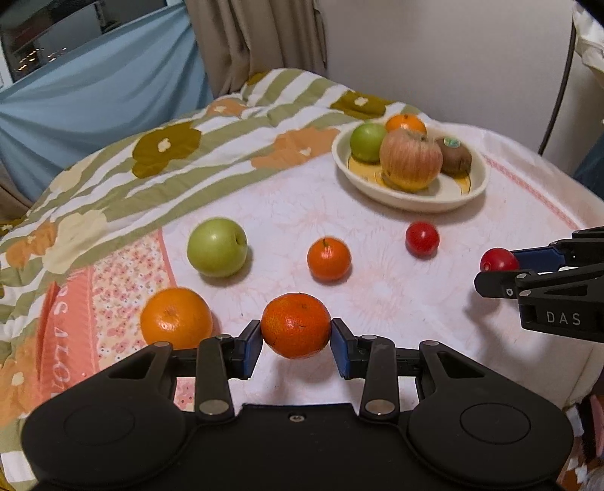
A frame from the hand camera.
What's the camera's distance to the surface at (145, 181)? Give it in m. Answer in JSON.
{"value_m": 0.742}
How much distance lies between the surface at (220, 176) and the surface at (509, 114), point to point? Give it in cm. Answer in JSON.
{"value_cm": 96.8}
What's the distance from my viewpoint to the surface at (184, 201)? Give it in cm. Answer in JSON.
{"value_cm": 65.6}
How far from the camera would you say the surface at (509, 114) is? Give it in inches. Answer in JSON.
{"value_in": 25.8}
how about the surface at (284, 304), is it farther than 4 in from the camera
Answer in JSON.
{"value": true}
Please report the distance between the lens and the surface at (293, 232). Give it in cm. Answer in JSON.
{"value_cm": 28.9}
